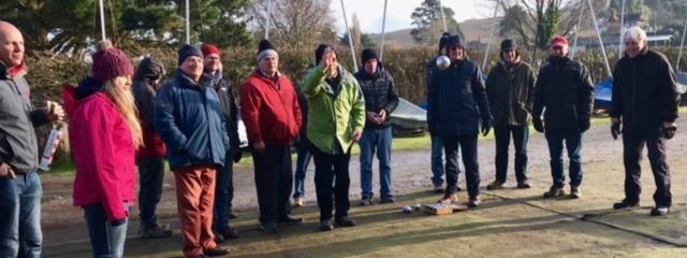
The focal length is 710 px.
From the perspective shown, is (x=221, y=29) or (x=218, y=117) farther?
(x=221, y=29)

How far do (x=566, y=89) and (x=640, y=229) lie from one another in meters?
2.32

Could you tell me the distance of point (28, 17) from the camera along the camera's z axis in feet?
54.6

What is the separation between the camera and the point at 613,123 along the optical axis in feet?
26.2

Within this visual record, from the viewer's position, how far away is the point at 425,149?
1474 cm

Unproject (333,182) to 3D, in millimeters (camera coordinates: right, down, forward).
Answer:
(-108, 563, 7488)

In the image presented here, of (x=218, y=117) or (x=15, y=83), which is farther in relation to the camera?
(x=218, y=117)

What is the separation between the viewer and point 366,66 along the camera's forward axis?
335 inches

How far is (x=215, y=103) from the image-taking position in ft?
21.0

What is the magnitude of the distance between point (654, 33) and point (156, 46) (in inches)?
2309

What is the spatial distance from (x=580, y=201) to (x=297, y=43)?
20427mm

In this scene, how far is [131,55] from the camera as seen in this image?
16.1m

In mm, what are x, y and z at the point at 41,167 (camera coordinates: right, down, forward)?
(-2349, 296, 5492)

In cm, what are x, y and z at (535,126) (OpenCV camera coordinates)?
(251, -4, 927)

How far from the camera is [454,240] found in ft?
21.6

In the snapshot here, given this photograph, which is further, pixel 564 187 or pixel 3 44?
pixel 564 187

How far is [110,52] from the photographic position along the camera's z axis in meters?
4.79

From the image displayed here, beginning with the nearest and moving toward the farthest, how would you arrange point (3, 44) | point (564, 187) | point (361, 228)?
point (3, 44) → point (361, 228) → point (564, 187)

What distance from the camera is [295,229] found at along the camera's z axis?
7.41m

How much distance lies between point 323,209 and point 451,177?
173 centimetres

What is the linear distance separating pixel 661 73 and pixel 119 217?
565 cm

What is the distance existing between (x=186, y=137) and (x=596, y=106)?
17.6 metres

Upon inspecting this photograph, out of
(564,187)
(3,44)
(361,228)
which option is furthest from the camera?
(564,187)
